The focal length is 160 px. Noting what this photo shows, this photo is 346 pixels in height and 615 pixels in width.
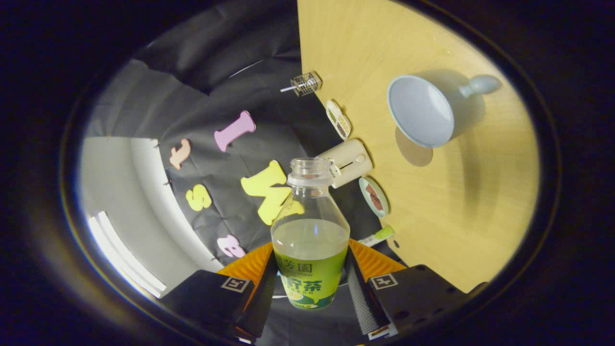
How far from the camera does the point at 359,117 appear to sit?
478mm

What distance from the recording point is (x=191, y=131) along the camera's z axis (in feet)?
2.763

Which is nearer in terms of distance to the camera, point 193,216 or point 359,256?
point 359,256

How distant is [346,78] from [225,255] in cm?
145.4

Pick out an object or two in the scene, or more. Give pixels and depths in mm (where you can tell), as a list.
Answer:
- cream box (348, 162): 470 mm
- clear bottle (310, 230)
- green-capped marker (377, 236): 584 mm
- teal dish (373, 197)
- wooden table (461, 211)
- pale blue cup (422, 111)

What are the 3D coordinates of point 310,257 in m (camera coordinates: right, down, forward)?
(-0.001, 0.059, 0.084)

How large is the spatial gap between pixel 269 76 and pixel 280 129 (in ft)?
1.384

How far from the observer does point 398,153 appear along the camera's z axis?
1.230 ft

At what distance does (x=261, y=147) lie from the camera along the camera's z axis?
0.819 m

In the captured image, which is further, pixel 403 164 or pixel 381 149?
pixel 381 149

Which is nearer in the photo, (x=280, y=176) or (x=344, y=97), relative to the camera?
(x=344, y=97)

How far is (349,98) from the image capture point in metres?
0.459

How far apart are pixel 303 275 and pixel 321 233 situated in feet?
0.131

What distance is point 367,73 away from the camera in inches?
10.18

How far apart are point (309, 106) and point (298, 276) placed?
0.833 m

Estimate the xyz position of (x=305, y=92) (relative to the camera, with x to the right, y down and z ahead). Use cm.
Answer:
(-2.7, -39.0, 53.9)

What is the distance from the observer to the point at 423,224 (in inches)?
14.74

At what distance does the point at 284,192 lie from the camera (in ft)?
2.842
